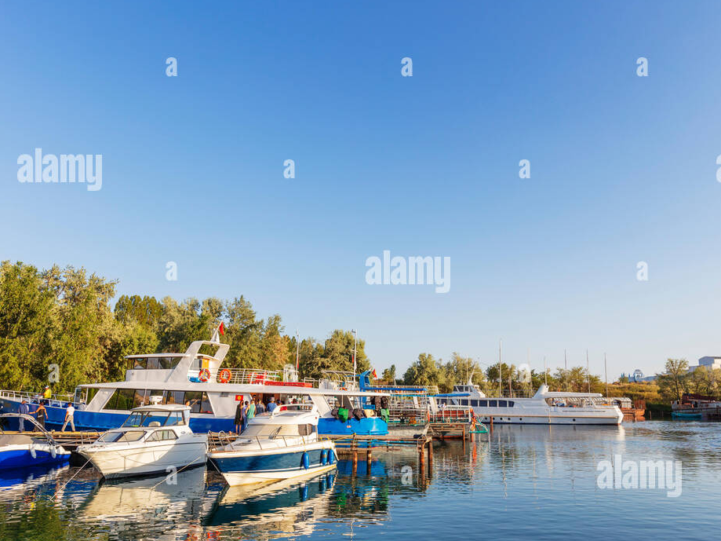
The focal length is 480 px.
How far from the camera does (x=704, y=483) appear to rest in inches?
1006

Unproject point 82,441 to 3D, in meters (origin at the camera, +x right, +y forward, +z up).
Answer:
(-19.47, 35.39, -12.26)

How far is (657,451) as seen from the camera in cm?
4061

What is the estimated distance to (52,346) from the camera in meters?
51.8

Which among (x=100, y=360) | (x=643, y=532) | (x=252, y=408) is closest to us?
(x=643, y=532)

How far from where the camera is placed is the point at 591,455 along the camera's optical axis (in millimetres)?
39307

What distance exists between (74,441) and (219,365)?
10866 mm

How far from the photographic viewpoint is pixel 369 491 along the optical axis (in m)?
25.5

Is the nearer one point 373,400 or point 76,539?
point 76,539

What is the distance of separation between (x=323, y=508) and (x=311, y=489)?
445 cm

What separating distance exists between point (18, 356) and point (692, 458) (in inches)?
2374

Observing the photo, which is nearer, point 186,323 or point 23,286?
point 23,286

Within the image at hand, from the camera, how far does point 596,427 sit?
70932 millimetres

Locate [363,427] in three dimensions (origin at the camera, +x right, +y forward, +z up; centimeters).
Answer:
(33, 3635, -1214)

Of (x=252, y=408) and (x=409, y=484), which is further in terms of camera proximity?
(x=252, y=408)

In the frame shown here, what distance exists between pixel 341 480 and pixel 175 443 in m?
10.2

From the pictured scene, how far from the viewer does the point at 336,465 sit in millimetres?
34448

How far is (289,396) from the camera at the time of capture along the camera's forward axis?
4021 centimetres

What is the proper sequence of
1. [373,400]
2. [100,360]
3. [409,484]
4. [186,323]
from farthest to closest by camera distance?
[186,323] > [100,360] > [373,400] > [409,484]

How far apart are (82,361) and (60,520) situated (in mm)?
37725

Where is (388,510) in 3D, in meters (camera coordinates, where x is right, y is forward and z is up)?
(1.31, 21.07, -10.94)

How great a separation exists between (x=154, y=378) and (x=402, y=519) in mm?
25601

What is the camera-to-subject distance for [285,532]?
17685 mm
